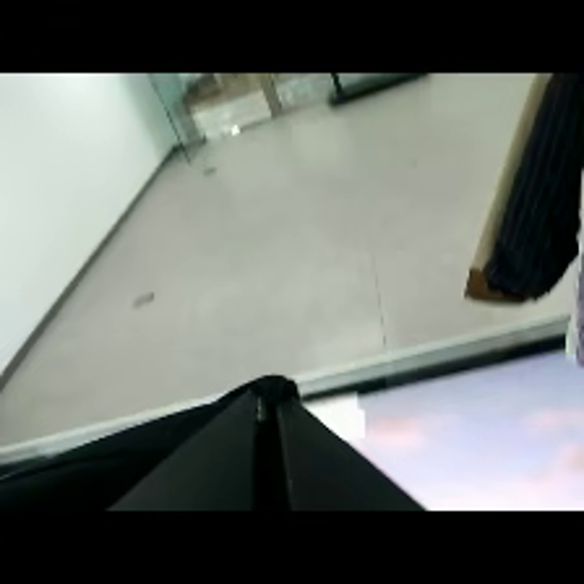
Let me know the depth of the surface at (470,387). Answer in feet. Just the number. 4
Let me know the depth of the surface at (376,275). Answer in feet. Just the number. 5
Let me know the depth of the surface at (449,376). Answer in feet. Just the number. 4
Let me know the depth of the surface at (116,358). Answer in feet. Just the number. 6
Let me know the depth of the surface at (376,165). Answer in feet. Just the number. 8
